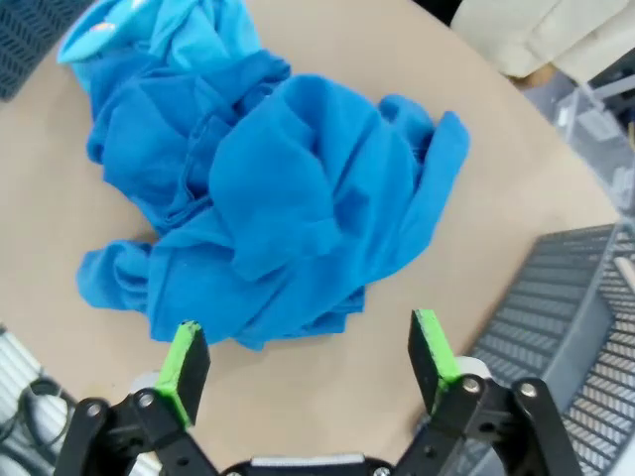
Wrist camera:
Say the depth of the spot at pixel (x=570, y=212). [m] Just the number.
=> 0.367
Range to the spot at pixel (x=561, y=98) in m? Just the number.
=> 1.363
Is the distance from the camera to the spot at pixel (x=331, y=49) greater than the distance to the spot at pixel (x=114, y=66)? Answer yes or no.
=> Yes
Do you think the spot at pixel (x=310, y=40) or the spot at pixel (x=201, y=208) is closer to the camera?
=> spot at pixel (x=201, y=208)
